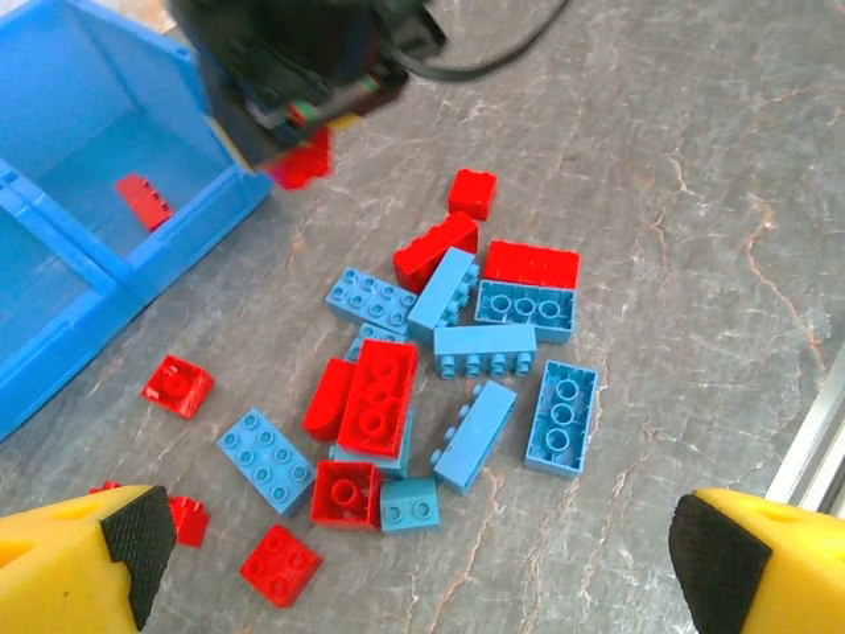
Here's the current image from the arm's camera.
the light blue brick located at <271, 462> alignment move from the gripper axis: 9cm left, 14cm down.
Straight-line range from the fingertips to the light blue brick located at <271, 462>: 24cm.
